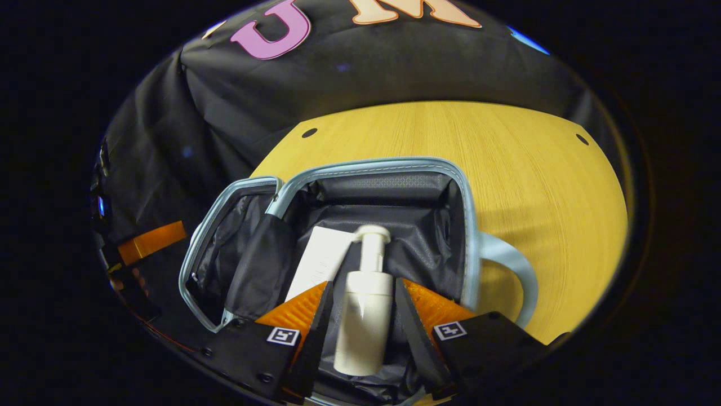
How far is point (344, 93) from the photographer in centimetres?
46.9

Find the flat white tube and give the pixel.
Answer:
[318, 265]

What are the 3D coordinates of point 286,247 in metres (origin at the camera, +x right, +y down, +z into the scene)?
(-0.092, 0.056, 0.209)

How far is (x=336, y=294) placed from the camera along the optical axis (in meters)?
0.172

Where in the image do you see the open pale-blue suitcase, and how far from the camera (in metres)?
(467,225), 0.126 metres

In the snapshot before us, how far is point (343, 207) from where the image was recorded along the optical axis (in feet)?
0.797

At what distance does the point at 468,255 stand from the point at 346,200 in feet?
0.541

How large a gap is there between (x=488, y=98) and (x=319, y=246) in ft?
2.134

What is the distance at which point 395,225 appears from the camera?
0.206 meters

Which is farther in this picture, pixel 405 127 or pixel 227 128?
pixel 227 128

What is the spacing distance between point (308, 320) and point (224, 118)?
0.969 metres

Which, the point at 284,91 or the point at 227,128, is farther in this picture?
the point at 227,128

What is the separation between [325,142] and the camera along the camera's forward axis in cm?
42.5

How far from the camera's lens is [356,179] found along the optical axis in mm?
210

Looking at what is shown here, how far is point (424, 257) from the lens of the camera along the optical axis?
0.579 feet

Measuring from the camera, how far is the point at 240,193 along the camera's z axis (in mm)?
324

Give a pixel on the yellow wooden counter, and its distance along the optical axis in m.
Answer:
(507,146), 0.236 m

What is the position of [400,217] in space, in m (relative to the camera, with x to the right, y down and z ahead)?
(0.047, 0.014, 0.211)

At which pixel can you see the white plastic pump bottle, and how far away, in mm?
(364, 316), 121 mm

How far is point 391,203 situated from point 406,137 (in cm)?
19.4

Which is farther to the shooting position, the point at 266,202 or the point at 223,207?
the point at 223,207
